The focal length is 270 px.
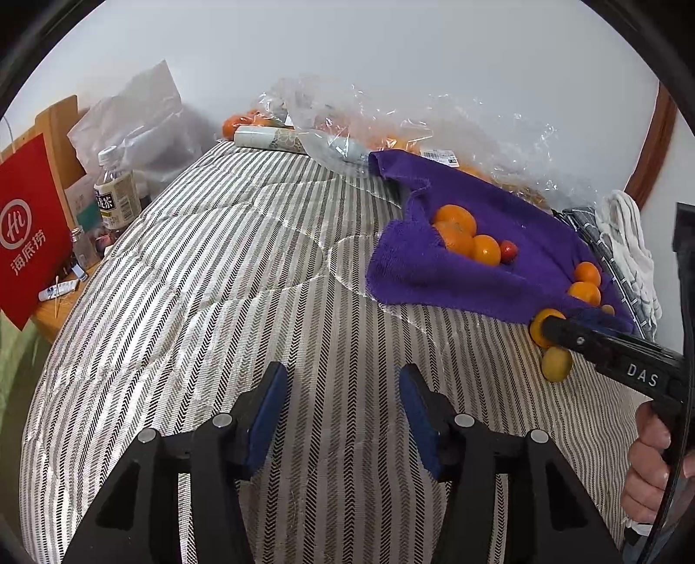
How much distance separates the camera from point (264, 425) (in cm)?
8.0

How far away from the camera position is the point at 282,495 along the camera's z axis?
8.7cm

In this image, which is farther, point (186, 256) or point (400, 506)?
point (186, 256)

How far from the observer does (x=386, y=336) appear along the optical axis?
15.2 cm

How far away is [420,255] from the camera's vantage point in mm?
151

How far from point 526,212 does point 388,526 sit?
1.321 feet

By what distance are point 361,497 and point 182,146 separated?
50.5 cm

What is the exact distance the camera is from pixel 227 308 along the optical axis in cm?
14.1

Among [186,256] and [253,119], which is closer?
[186,256]

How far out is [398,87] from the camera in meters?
0.331

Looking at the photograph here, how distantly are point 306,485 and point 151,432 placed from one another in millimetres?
65

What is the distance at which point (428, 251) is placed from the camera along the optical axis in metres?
0.151

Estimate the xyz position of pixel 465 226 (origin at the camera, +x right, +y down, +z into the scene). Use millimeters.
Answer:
(103, -63, 205)

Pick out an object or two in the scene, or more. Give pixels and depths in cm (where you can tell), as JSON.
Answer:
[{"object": "bedcover", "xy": [217, 281], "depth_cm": 15.2}, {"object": "bottle", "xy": [115, 190]}, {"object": "red carton", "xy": [27, 234]}, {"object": "white cloth", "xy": [630, 242]}, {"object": "towel", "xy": [499, 242]}]

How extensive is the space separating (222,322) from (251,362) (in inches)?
1.16

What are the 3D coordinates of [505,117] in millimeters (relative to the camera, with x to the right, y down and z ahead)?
(269, -305, 304)

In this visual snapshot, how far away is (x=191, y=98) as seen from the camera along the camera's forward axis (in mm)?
337

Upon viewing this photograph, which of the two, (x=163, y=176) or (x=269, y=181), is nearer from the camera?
(x=269, y=181)
